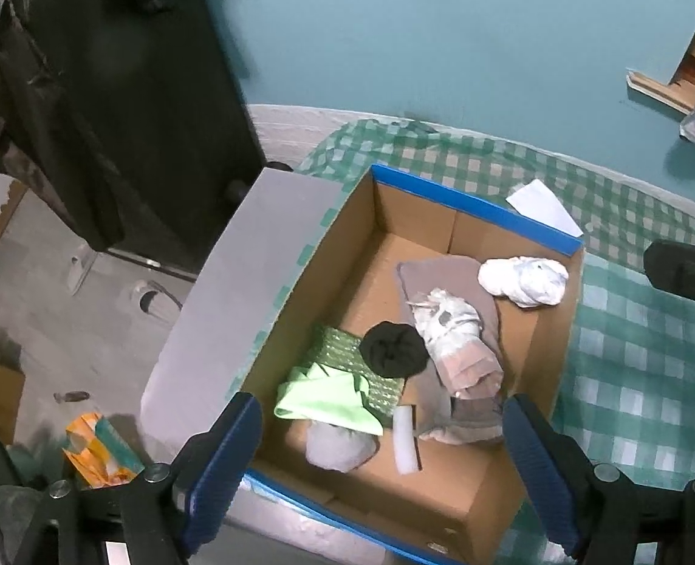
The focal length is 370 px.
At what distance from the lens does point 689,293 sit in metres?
0.088

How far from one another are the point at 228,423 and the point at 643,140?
105.6 centimetres

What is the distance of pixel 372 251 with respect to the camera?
0.445 m

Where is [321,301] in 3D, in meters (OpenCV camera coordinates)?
(-0.026, 0.019, 0.378)

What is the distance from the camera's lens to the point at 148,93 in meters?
0.665

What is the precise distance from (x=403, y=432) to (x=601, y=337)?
26.2cm

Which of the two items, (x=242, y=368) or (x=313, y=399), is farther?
(x=242, y=368)

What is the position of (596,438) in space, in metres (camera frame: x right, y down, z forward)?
(0.269, 0.170, 0.315)

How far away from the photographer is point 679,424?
29.8 cm

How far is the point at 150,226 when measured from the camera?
2.887 feet

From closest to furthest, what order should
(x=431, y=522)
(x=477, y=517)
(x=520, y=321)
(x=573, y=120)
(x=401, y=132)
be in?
(x=477, y=517) → (x=431, y=522) → (x=520, y=321) → (x=573, y=120) → (x=401, y=132)

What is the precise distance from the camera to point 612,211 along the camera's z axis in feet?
2.638

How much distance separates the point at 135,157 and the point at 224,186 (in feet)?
1.283

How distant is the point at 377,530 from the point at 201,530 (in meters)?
0.219

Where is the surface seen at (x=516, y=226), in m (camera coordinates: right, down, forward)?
(0.162, -0.055, 0.330)

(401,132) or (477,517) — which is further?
(401,132)

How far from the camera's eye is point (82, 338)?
125.7 centimetres

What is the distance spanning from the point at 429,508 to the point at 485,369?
6.31 inches

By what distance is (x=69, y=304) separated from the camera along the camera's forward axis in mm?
1337

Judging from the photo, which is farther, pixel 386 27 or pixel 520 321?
pixel 386 27

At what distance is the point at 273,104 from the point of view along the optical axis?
1.037 meters

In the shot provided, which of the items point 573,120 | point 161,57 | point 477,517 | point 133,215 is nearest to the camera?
point 477,517

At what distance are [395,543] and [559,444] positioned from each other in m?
0.203
